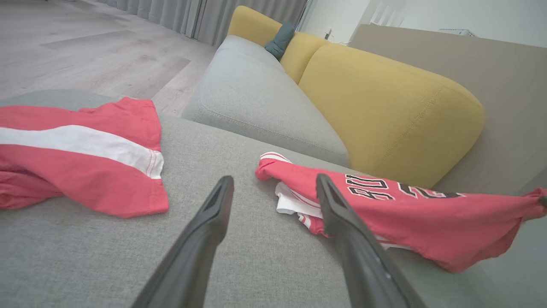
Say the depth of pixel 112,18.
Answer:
~222.5 cm
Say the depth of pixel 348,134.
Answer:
~83.7 cm
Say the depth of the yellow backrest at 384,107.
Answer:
~70.1 cm
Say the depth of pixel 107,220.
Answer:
~17.9 cm
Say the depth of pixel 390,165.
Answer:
~67.7 cm
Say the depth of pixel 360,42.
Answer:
~153.9 cm
